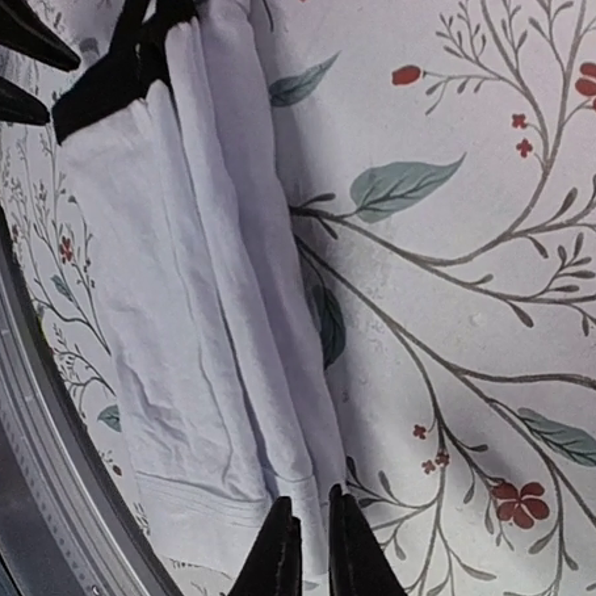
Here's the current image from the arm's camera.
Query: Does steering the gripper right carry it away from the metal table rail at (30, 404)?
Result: yep
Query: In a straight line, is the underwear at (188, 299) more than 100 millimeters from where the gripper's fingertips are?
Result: nope
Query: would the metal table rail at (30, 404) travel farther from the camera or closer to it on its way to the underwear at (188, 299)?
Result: closer
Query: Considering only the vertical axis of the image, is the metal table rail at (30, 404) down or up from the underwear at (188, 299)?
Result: down
